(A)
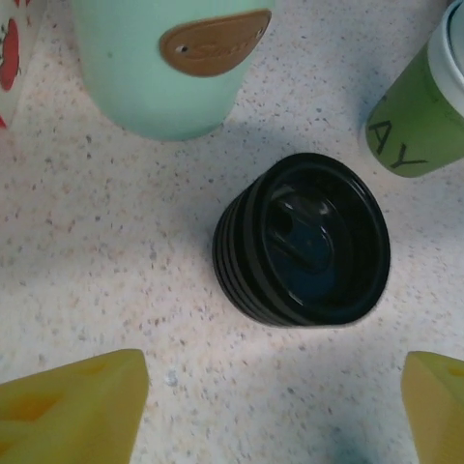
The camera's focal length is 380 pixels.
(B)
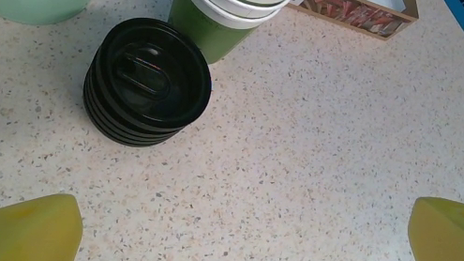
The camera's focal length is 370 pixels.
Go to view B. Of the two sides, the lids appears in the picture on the left.
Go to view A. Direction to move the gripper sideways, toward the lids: right.
